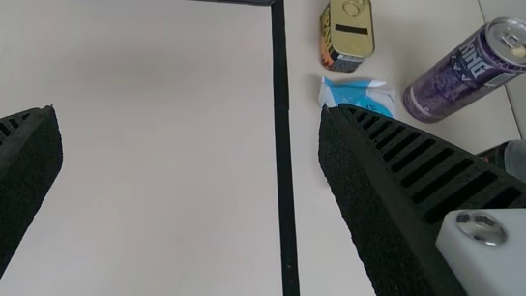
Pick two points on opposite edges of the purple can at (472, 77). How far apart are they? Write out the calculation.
Actual span ≈ 5.5 cm
Endpoints: (455, 48), (483, 94)
Span in the image = √((483 − 455)² + (94 − 48)²) = 54 px
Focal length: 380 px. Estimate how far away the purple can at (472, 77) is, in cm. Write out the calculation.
Distance from the camera = focal length × actual span ÷ span in the image = 380 × 5.5 ÷ 54 = 38.7 cm
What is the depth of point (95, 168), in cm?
42.6
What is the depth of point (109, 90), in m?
0.467
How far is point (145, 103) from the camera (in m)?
0.463
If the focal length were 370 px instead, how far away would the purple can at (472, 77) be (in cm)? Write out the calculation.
Distance from the camera = focal length × actual span ÷ span in the image = 370 × 5.5 ÷ 54 = 37.7 cm
